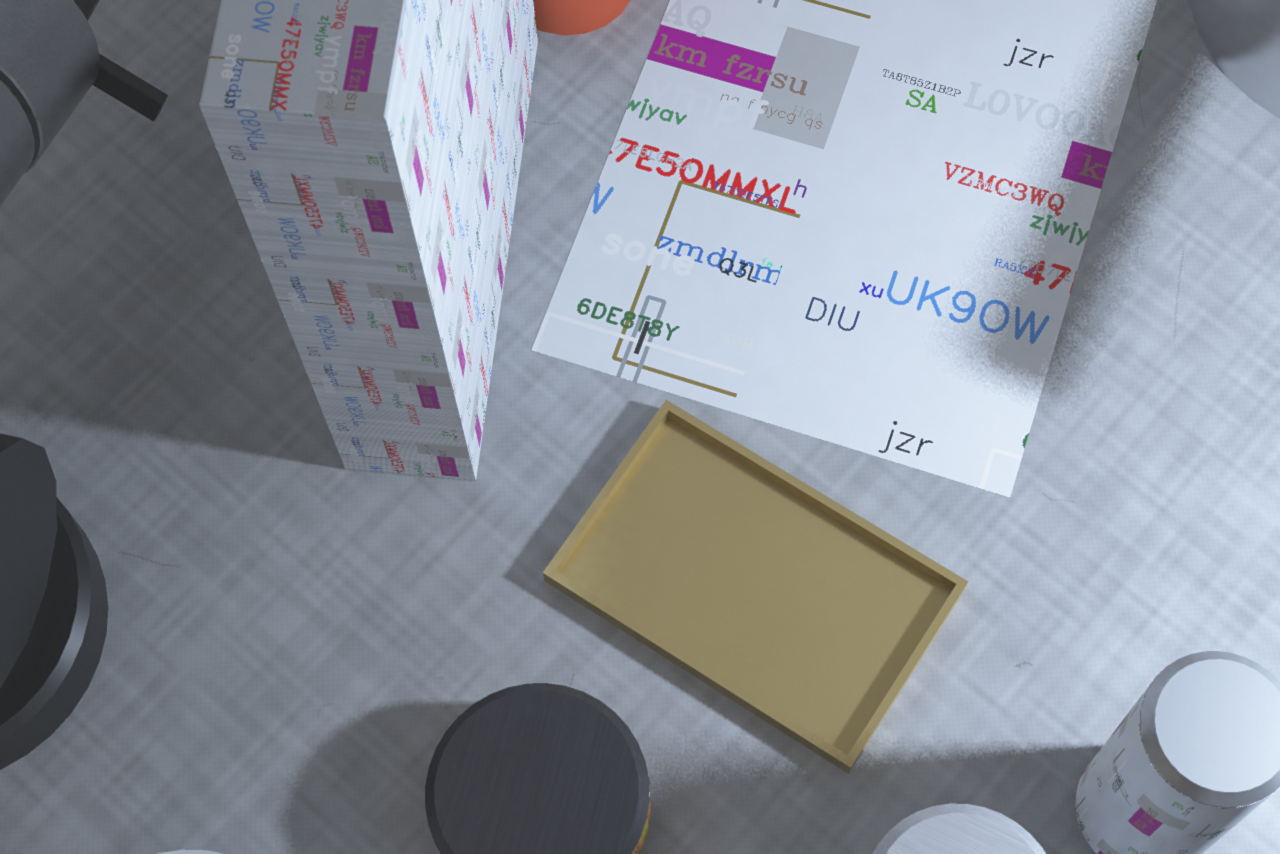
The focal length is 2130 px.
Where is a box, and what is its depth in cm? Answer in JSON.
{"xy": [381, 202], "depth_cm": 66.2}
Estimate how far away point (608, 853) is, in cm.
79.0
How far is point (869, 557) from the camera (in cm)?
86.6
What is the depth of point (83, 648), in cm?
83.2
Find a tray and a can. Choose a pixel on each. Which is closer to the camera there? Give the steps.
Tray: at (756, 584), depth ≈ 86.3 cm
Can: at (1185, 759), depth ≈ 70.0 cm
Comparison: 70.0 < 86.3
Answer: can
